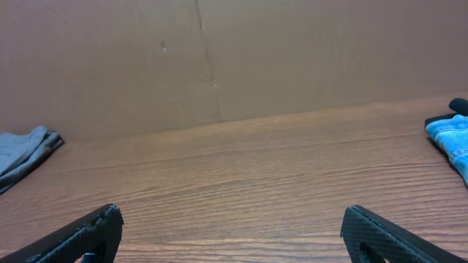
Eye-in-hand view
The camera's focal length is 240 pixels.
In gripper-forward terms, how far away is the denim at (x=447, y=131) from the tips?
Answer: roughly 26.7 cm
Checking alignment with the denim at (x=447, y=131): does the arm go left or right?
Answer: right
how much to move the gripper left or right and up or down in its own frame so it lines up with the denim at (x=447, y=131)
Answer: right by 33.8 cm; down by 8.3 cm
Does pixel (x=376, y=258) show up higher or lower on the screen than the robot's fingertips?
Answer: lower
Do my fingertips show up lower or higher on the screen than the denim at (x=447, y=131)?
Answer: lower
